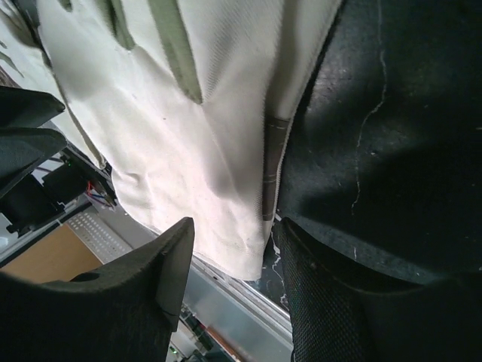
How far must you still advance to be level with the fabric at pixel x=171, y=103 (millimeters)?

23 mm

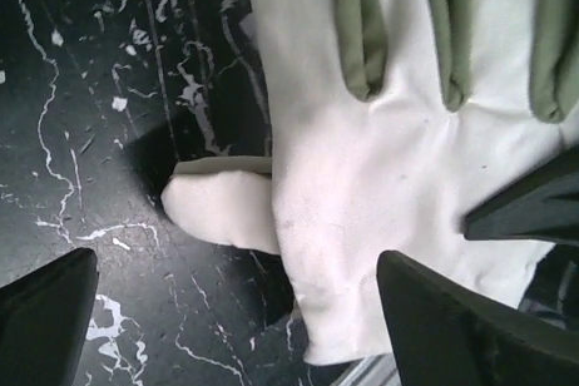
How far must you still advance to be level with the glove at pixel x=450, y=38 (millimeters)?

63 mm

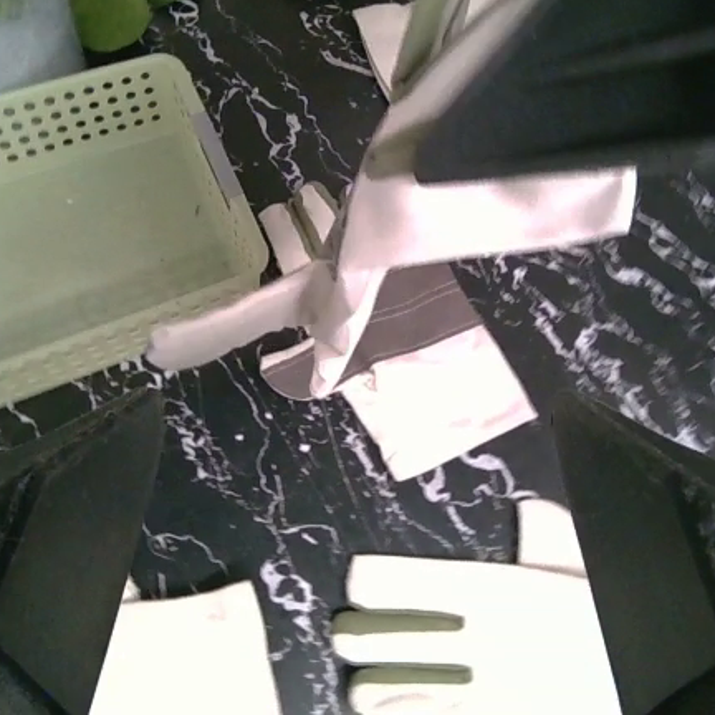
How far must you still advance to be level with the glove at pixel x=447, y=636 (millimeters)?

39 mm

